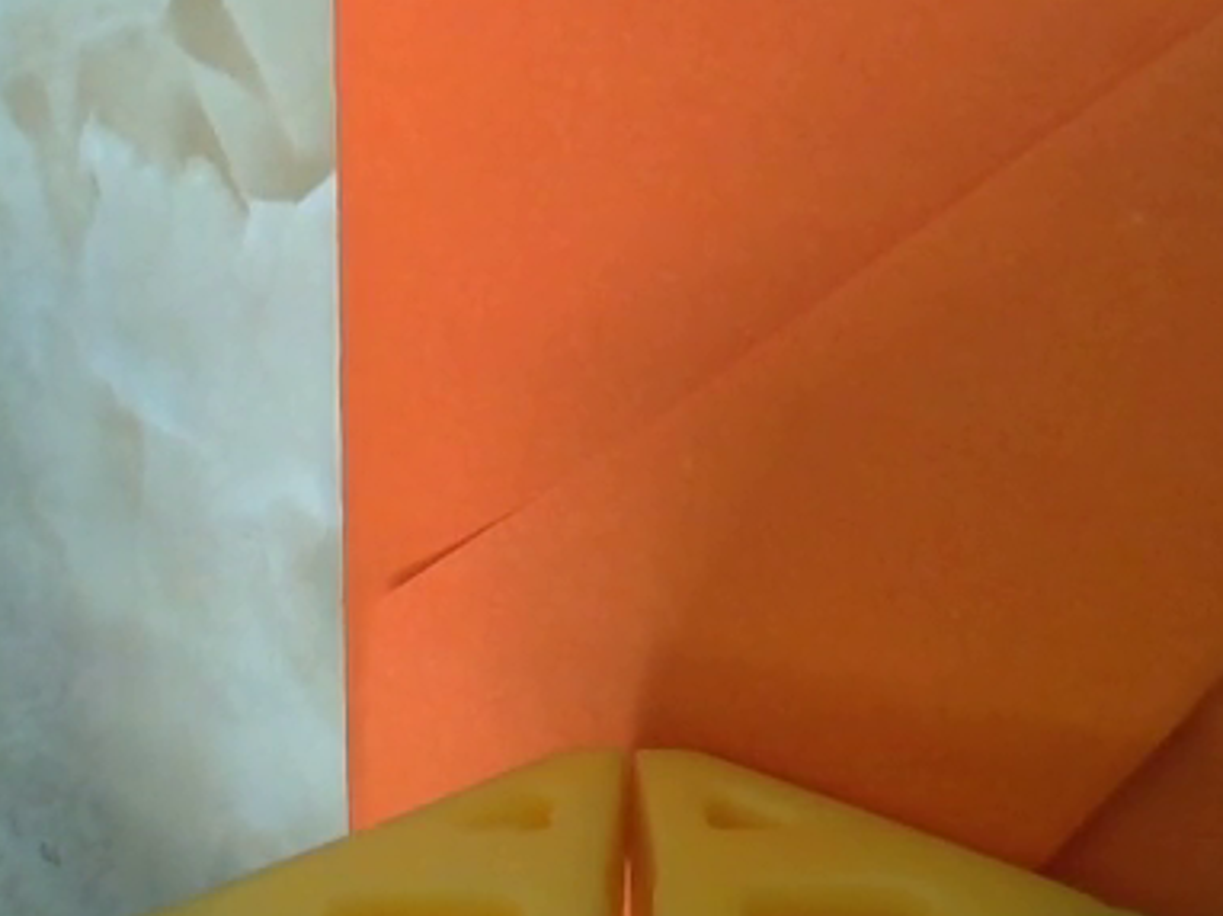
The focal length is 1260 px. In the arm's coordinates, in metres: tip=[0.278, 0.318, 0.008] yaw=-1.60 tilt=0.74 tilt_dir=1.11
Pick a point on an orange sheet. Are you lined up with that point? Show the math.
Orange sheet: at (926, 571)
Spot straight below the gripper: (645, 803)
Gap right in the picture ≈ 0.022 m
Gap up in the picture ≈ 0.025 m
Picture right, in the arm's axes = (cos(yaw), sin(yaw)) = (cos(-1.60), sin(-1.60)) = (-0.029, -1.000)
Picture up, in the arm's axes = (-sin(yaw), cos(yaw)) = (1.000, -0.029)
Move = gap right · picture right + gap up · picture up = 0.022 · (-0.029, -1.000) + 0.025 · (1.000, -0.029) = (0.024, -0.023) m
New position = tip + move = (0.278, 0.318) + (0.024, -0.023) = (0.302, 0.295) m
Distance to move = √(0.024² + (-0.023)²) = 0.033 m
Lined up (within 0.02 m)? 0.033 ≥ 0.02, so no
